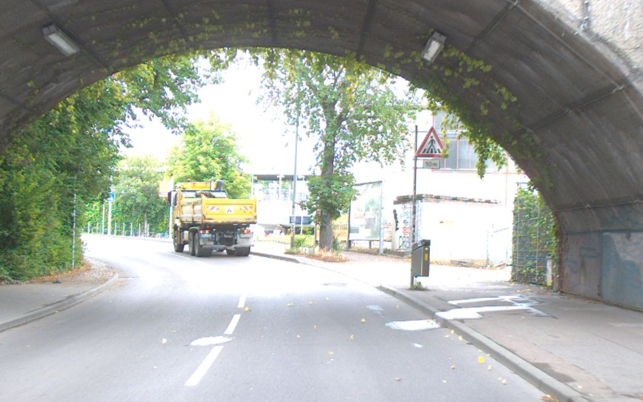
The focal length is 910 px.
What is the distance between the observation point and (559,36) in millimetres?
13071

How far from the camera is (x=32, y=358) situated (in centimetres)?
1106

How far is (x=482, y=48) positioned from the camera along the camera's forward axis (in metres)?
15.9

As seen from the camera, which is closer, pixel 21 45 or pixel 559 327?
pixel 559 327

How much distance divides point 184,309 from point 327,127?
66.8ft

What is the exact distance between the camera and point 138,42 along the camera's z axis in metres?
19.1

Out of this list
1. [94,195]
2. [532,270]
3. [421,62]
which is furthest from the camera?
[94,195]

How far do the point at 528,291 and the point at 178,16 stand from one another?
396 inches

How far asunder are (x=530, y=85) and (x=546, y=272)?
7978mm

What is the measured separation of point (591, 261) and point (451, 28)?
20.5 ft

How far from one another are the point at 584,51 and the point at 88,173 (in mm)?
21570

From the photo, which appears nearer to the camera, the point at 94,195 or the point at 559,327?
the point at 559,327

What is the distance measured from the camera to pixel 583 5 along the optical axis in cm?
1263

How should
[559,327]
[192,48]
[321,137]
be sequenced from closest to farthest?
1. [559,327]
2. [192,48]
3. [321,137]

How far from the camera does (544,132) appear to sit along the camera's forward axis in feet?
58.4

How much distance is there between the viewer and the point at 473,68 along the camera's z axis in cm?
1669

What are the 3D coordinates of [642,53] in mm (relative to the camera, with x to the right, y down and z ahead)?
(4462, -1951, 12585)

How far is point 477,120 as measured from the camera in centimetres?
2083

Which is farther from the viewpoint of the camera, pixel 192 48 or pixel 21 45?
pixel 192 48

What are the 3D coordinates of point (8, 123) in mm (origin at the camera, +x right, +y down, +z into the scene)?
(-6758, -1587, 19727)

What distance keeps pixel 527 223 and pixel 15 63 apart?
1415 cm

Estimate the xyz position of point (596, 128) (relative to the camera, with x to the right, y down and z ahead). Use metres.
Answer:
(4.61, -1.16, 15.18)

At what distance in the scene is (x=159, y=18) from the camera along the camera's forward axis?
17.7 m
